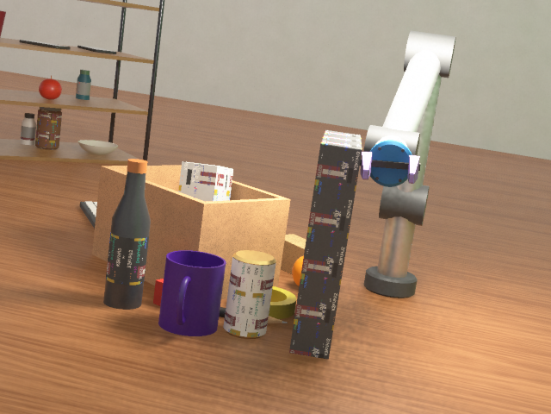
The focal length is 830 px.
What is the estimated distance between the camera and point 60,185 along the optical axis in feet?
7.06

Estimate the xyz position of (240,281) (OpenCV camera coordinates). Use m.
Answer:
(-0.052, 0.110, 1.234)

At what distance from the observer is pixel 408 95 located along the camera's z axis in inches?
55.94

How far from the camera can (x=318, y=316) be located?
3.953ft

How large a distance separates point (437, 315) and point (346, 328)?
22.5 centimetres

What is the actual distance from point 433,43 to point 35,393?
0.92 metres

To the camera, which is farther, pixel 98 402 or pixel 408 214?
pixel 408 214

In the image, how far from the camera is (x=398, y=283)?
1.56 metres

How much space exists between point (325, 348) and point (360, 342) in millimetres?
110

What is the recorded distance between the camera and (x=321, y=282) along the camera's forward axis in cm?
119.5

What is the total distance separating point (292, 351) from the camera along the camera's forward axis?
1.22 m

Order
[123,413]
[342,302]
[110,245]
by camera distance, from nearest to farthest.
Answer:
[123,413]
[110,245]
[342,302]

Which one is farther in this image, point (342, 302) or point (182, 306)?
point (342, 302)

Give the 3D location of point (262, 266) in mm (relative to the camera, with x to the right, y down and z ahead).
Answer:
(-20, 88, 1228)

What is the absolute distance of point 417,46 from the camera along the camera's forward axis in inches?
58.95

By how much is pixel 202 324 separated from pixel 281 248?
0.999 ft

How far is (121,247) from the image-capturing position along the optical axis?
1.28 meters
